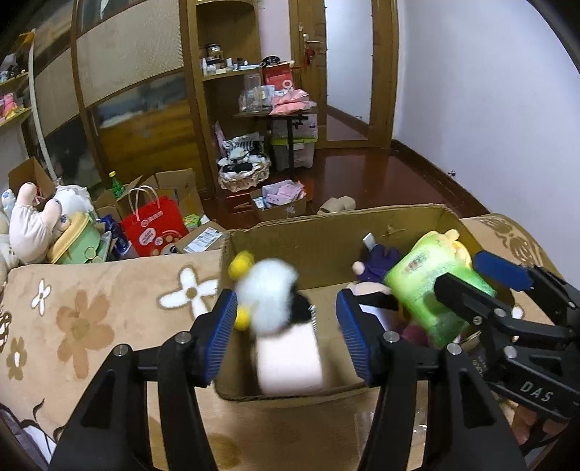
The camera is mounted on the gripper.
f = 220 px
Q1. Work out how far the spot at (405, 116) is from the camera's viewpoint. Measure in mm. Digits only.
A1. 1555

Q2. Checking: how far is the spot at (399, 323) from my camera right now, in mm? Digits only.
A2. 185

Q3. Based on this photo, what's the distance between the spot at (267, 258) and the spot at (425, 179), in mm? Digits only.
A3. 1699

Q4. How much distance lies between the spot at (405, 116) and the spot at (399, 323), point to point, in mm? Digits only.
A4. 2010

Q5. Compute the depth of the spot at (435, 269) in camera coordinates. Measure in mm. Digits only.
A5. 130

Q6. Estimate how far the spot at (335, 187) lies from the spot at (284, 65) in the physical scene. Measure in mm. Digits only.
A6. 890

